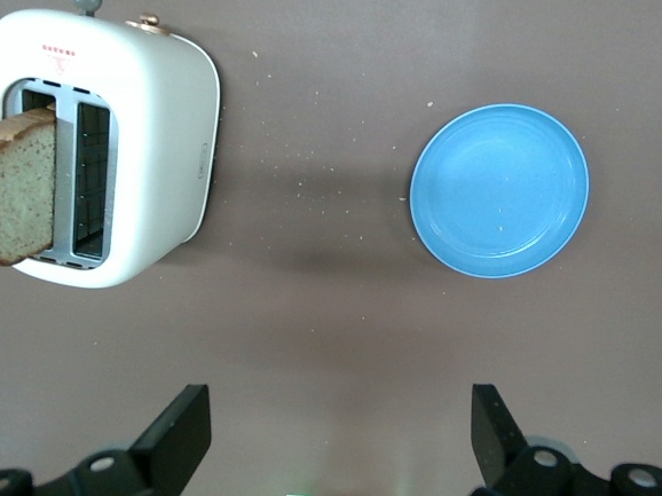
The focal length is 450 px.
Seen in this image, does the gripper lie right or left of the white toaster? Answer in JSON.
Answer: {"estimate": "right"}
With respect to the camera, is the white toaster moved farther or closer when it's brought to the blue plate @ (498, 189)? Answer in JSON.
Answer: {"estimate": "farther"}
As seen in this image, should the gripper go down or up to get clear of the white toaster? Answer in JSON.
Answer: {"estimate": "down"}
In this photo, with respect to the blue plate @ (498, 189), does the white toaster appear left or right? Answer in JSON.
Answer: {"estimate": "left"}
